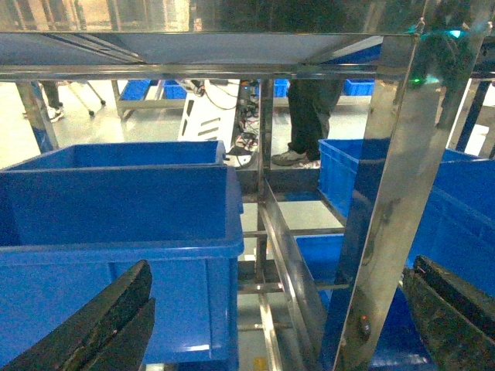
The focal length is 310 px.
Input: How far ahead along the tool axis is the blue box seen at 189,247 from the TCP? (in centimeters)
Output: 17.1
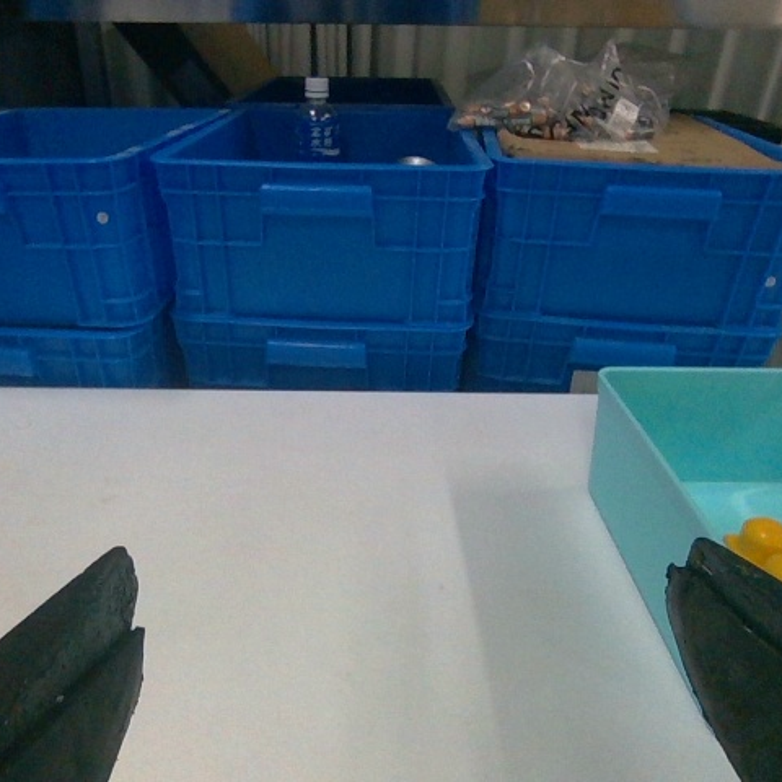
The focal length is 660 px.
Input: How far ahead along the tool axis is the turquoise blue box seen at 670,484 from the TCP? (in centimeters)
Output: 21.8
